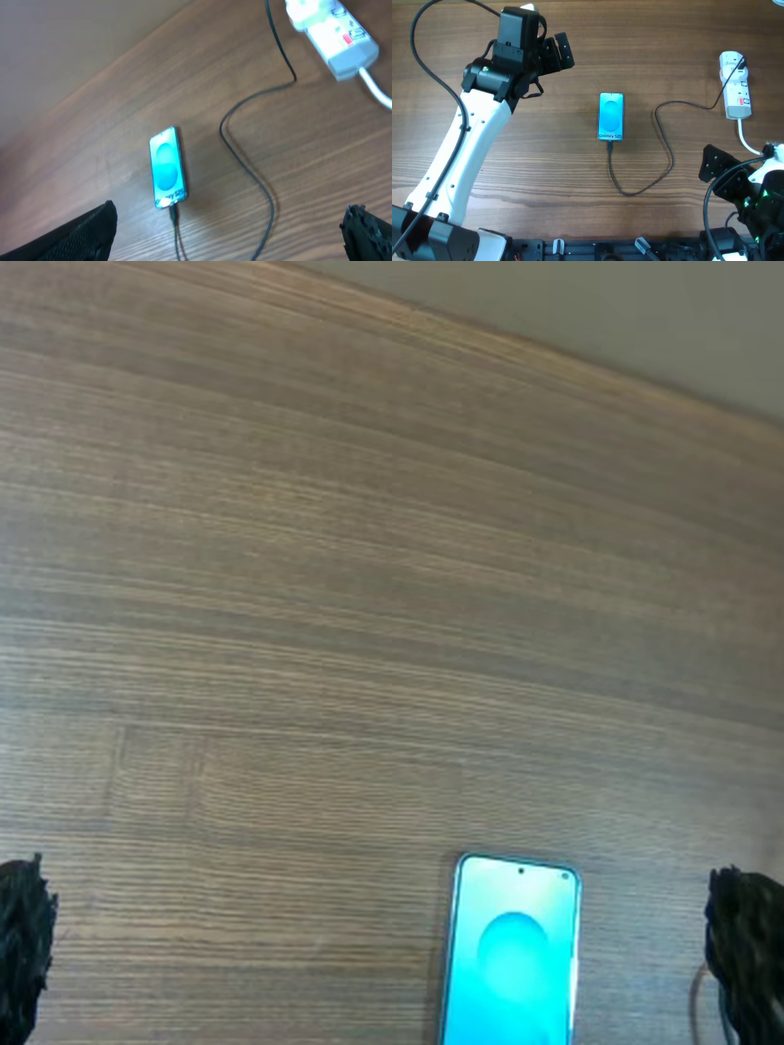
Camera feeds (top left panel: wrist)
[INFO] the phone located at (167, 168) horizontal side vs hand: left
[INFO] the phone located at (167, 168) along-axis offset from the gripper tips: 29.6 centimeters
